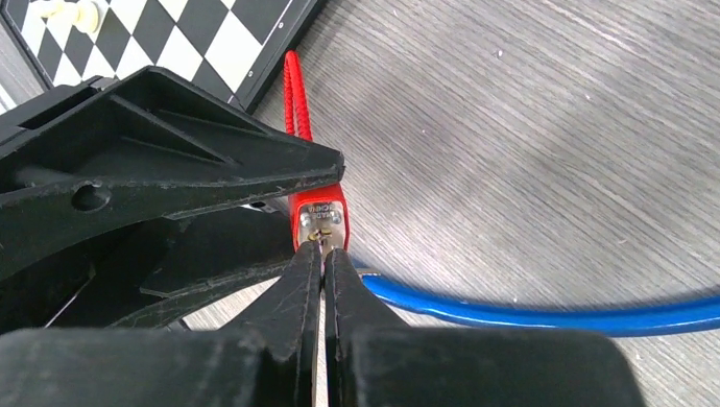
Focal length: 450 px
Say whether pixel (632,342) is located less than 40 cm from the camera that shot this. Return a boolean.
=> True
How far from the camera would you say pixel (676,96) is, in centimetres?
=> 19.1 cm.
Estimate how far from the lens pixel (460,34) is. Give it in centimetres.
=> 22.9 cm.
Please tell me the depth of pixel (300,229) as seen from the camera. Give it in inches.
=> 6.0 in.
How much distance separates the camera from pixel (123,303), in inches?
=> 5.9 in.
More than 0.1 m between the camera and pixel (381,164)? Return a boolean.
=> True
